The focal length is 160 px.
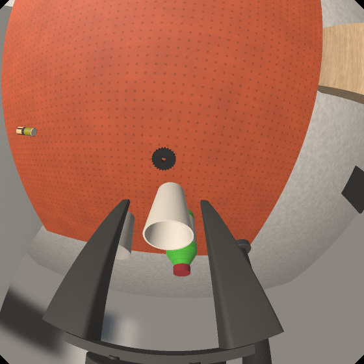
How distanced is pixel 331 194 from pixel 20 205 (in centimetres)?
308.9

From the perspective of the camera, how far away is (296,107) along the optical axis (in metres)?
0.21

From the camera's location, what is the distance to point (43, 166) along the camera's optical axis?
0.881 ft

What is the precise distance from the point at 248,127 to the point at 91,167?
305 millimetres

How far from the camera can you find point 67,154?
0.26m

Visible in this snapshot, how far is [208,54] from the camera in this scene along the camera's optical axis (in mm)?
176

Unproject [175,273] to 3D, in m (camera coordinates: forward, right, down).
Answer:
(0.237, -0.011, 0.159)

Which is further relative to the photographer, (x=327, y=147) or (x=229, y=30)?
(x=327, y=147)

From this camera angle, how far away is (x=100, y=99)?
20.8cm

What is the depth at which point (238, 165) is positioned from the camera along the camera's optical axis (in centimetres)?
28.1

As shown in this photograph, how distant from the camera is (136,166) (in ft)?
0.91

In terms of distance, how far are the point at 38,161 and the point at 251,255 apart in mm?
2851

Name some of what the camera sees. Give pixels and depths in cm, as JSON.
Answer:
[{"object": "battery", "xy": [27, 131], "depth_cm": 20.2}, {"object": "gear", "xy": [163, 154], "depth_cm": 25.9}, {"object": "cup", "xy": [169, 211], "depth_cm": 22.0}]

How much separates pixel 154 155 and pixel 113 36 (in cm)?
22.1

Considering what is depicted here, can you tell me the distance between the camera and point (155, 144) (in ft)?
0.84

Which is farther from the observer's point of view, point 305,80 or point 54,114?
point 54,114

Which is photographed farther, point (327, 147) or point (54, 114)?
point (327, 147)

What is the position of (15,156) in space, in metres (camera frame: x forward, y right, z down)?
(0.246, -0.454, -0.070)
